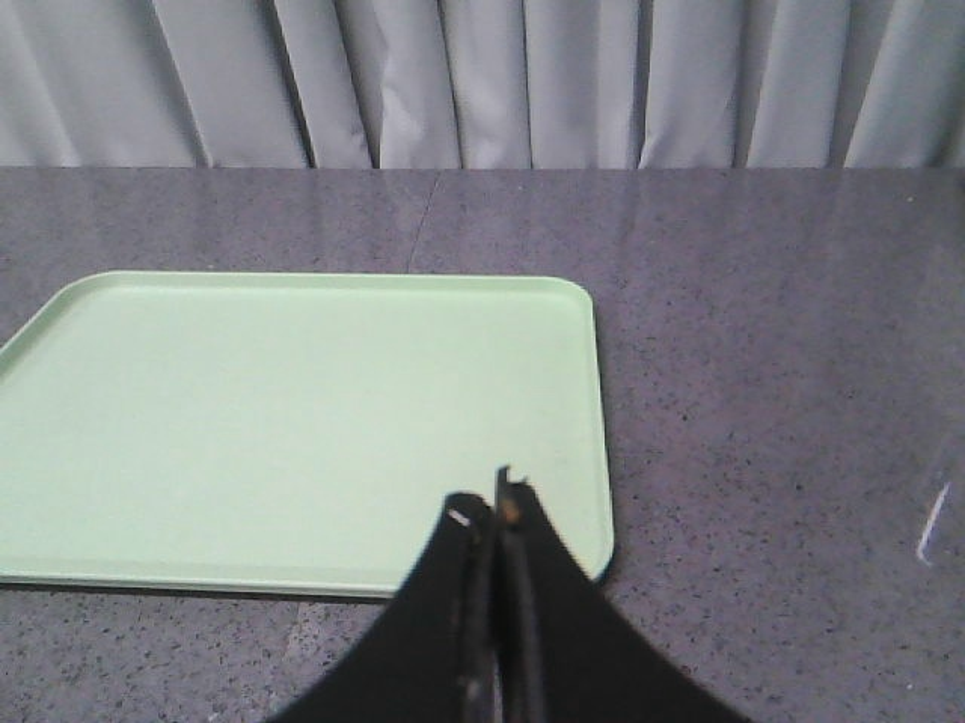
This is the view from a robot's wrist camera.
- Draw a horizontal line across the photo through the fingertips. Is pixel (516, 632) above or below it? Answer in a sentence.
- Pixel (516, 632) appears below the fingertips in the photo.
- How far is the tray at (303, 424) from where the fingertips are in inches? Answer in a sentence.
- Measured at the fingertips, my distance to the tray at (303, 424) is 12.8 inches.
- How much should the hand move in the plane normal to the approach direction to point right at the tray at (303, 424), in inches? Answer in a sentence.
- Aligning the claw with the tray at (303, 424) in the gripper's own frame takes 4.1 inches to the left and 4.7 inches down.
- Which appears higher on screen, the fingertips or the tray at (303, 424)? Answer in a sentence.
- The tray at (303, 424) is higher in the picture.
